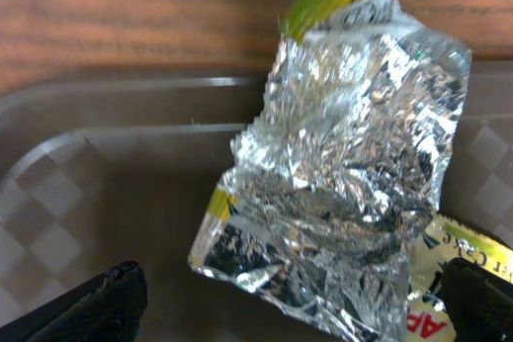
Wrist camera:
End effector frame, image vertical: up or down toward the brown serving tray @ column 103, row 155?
up

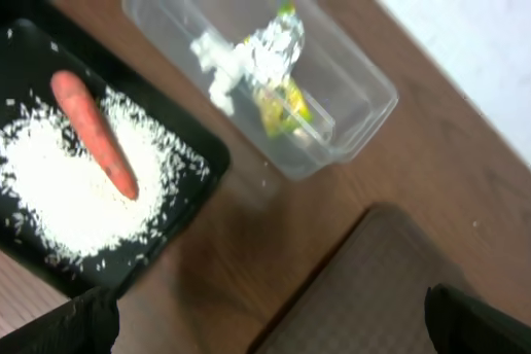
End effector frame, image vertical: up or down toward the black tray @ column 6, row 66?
up

